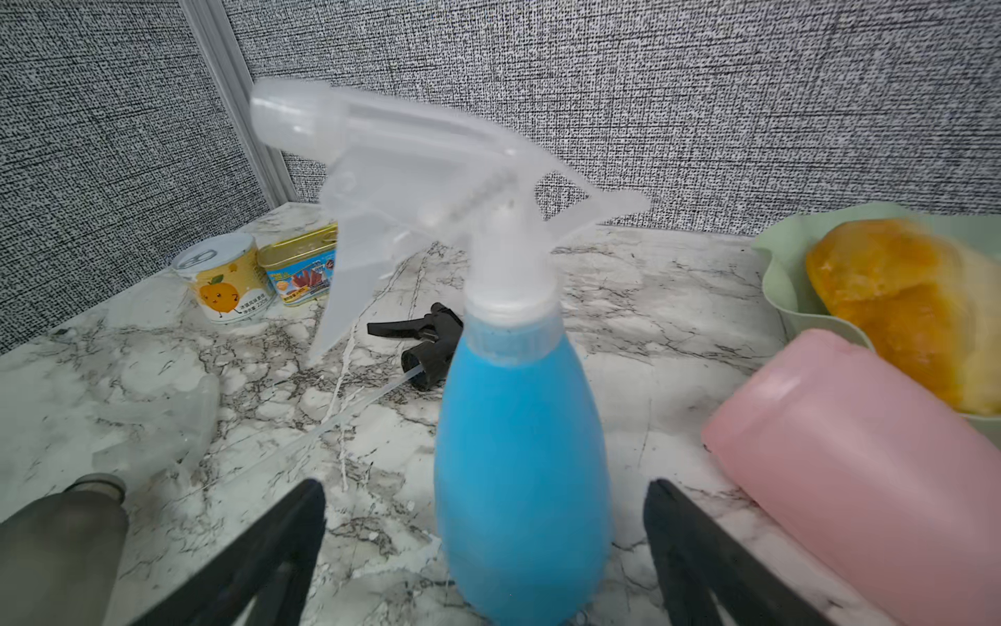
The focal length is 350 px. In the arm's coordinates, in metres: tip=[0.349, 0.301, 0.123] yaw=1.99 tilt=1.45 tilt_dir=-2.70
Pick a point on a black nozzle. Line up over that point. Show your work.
Black nozzle: at (428, 336)
Where the gripper would land: (508, 590)
Offset right in the image: about -0.067 m
Offset up in the image: about 0.189 m
Image right, in the arm's axes = (cos(yaw), sin(yaw)) = (cos(1.99), sin(1.99)) = (-0.407, 0.913)
Image up, in the arm's axes = (-sin(yaw), cos(yaw)) = (-0.913, -0.407)
Move = offset right * image right + offset up * image up = -0.067 * (-0.407, 0.913) + 0.189 * (-0.913, -0.407) = (-0.145, -0.138) m
Goal = tip + move = (0.349, 0.301) + (-0.145, -0.138) = (0.204, 0.163) m
Length of the move = sqrt((-0.145)^2 + (-0.138)^2) = 0.200 m
Lined up to begin with (within 0.02 m)? 0.200 >= 0.02, so no
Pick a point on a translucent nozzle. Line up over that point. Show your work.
Translucent nozzle: at (434, 161)
Where the gripper would land: (508, 590)
Offset right in the image: about -0.004 m
Offset up in the image: about 0.039 m
Image right, in the arm's axes = (cos(yaw), sin(yaw)) = (cos(1.99), sin(1.99)) = (-0.407, 0.913)
Image up, in the arm's axes = (-sin(yaw), cos(yaw)) = (-0.913, -0.407)
Move = offset right * image right + offset up * image up = -0.004 * (-0.407, 0.913) + 0.039 * (-0.913, -0.407) = (-0.034, -0.020) m
Goal = tip + move = (0.349, 0.301) + (-0.034, -0.020) = (0.315, 0.281) m
Length of the move = sqrt((-0.034)^2 + (-0.020)^2) = 0.039 m
Lined up to begin with (within 0.02 m)? 0.039 >= 0.02, so no
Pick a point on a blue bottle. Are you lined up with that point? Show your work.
Blue bottle: at (522, 460)
Where the gripper would land: (508, 590)
Offset right in the image: about 0.010 m
Offset up in the image: about 0.015 m
Image right, in the arm's axes = (cos(yaw), sin(yaw)) = (cos(1.99), sin(1.99)) = (-0.407, 0.913)
Image up, in the arm's axes = (-sin(yaw), cos(yaw)) = (-0.913, -0.407)
Move = offset right * image right + offset up * image up = 0.010 * (-0.407, 0.913) + 0.015 * (-0.913, -0.407) = (-0.018, 0.003) m
Goal = tip + move = (0.349, 0.301) + (-0.018, 0.003) = (0.331, 0.304) m
Length of the move = sqrt((-0.018)^2 + 0.003^2) = 0.018 m
Lined up (within 0.02 m)? 0.018 < 0.02, so yes
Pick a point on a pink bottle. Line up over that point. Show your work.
Pink bottle: at (866, 460)
Where the gripper would land: (508, 590)
Offset right in the image: about 0.146 m
Offset up in the image: about 0.035 m
Image right, in the arm's axes = (cos(yaw), sin(yaw)) = (cos(1.99), sin(1.99)) = (-0.407, 0.913)
Image up, in the arm's axes = (-sin(yaw), cos(yaw)) = (-0.913, -0.407)
Move = offset right * image right + offset up * image up = 0.146 * (-0.407, 0.913) + 0.035 * (-0.913, -0.407) = (-0.091, 0.119) m
Goal = tip + move = (0.349, 0.301) + (-0.091, 0.119) = (0.258, 0.420) m
Length of the move = sqrt((-0.091)^2 + 0.119^2) = 0.150 m
Lined up to begin with (within 0.02 m)? 0.150 >= 0.02, so no
